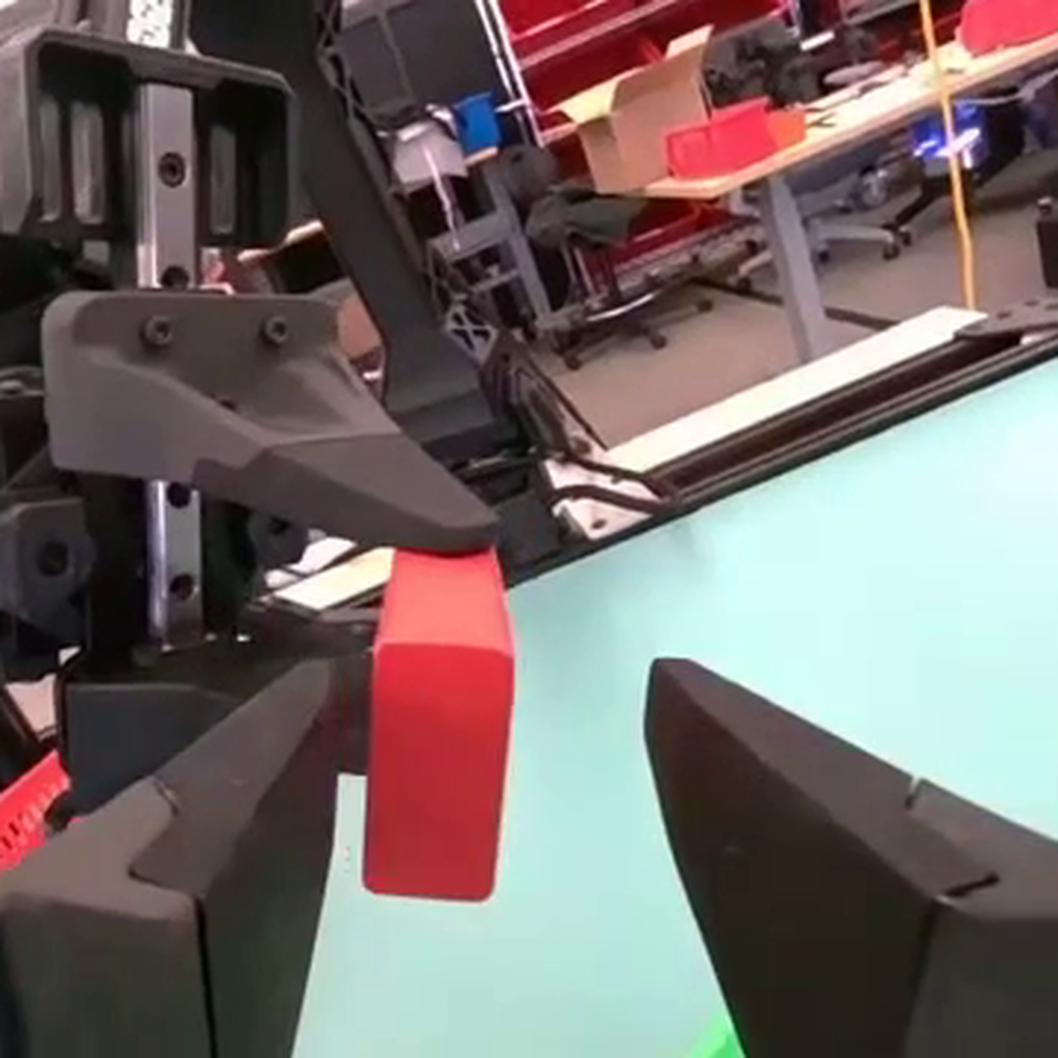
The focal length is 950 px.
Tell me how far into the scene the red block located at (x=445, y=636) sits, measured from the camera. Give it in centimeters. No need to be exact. Approximately 10 centimeters.
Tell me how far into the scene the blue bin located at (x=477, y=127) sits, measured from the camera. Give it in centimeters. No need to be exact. Approximately 352 centimeters.
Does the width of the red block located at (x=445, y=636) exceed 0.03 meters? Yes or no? no
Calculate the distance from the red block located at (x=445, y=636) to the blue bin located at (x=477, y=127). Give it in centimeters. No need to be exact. Around 375 centimeters, point to point.
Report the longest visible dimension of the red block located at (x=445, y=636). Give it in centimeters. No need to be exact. About 4 centimeters, I think.
